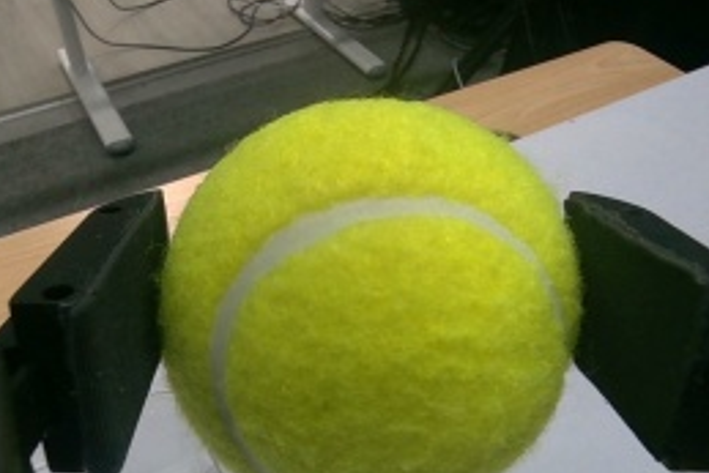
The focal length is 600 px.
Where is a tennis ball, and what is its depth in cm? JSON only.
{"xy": [370, 277], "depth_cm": 7.9}
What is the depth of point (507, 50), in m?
1.64
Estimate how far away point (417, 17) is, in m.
2.12
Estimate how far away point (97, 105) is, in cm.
162.8
